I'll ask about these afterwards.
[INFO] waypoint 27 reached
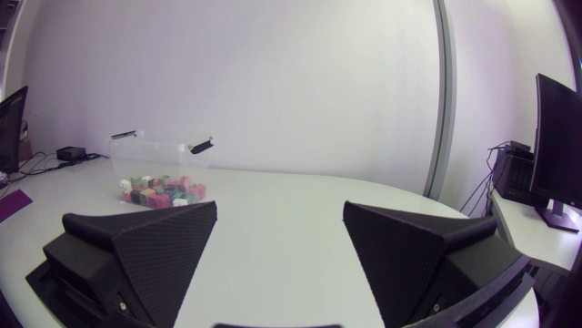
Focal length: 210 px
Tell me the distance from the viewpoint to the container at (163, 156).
38.5 cm

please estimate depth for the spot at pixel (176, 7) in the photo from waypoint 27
66.1 cm

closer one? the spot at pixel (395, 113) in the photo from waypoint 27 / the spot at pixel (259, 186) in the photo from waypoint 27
The spot at pixel (259, 186) in the photo from waypoint 27

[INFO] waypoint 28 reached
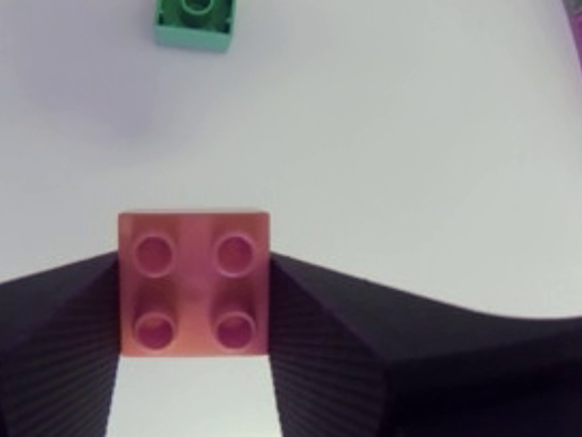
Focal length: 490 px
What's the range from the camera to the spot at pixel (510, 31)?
24.3 cm

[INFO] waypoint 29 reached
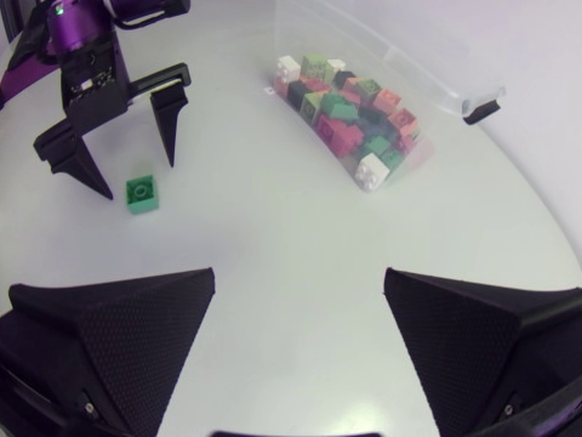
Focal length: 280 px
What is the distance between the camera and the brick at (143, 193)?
25.7 cm

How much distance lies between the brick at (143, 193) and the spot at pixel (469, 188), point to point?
45.0 cm

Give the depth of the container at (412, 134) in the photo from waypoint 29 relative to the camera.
22.1 cm

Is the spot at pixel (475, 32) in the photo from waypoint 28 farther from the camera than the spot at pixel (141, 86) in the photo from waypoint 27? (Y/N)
N

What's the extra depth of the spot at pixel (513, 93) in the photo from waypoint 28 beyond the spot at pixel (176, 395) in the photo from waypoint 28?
4.6 cm

